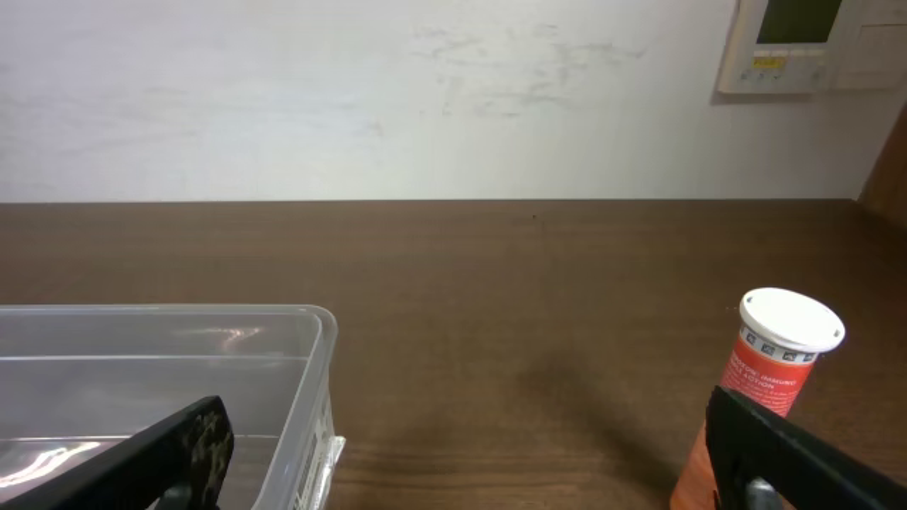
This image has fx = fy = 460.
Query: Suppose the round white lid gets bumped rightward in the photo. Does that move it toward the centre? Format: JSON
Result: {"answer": "no"}
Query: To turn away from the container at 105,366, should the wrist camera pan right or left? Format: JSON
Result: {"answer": "right"}
